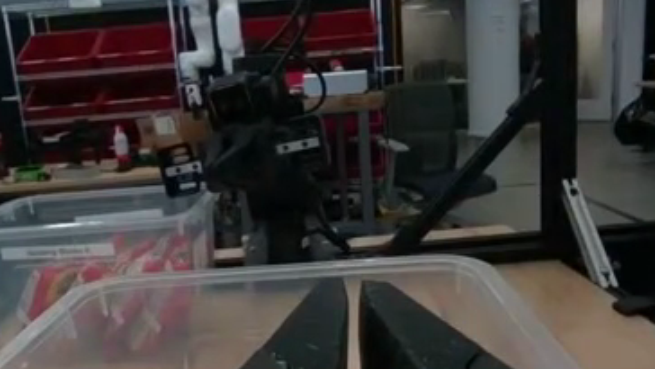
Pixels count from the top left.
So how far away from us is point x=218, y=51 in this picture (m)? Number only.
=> 2.67
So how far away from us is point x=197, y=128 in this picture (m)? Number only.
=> 2.86
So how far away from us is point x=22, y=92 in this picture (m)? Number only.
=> 4.20
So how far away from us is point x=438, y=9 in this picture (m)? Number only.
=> 4.98
